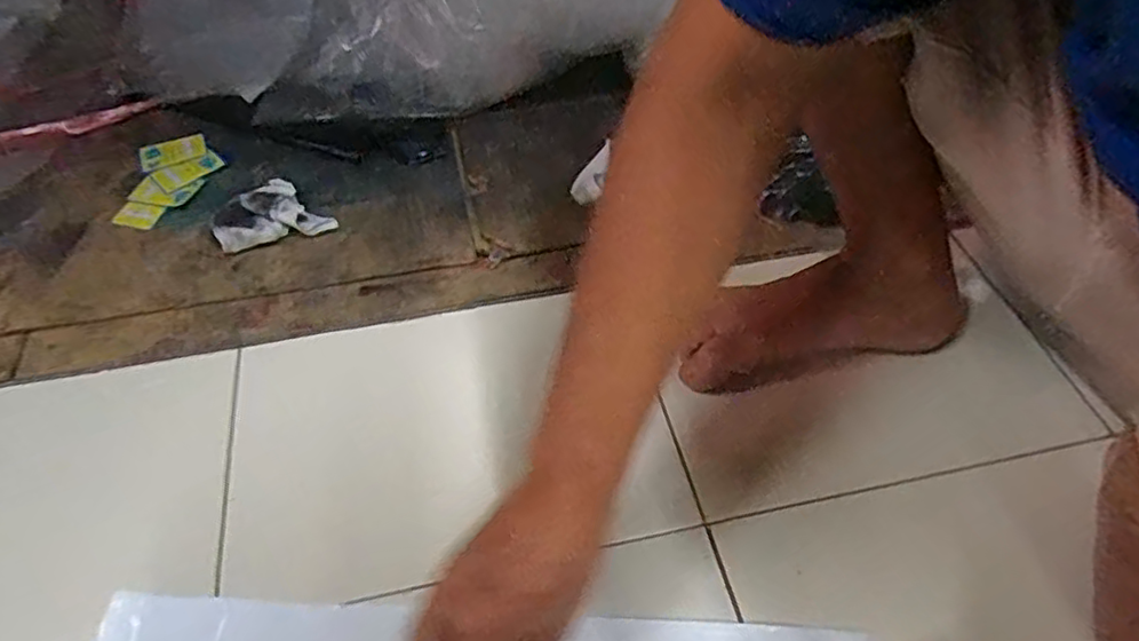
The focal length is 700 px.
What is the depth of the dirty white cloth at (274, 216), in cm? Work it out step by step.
Opposite edges: (219, 245), (337, 220)
Physical size ≈ 10.3 cm
Apparent size = √((337 − 219)² + (245 − 220)²) = 121 px
Depth = focal length × physical size / apparent size = 700 × 10.3 / 121 = 59.6 cm
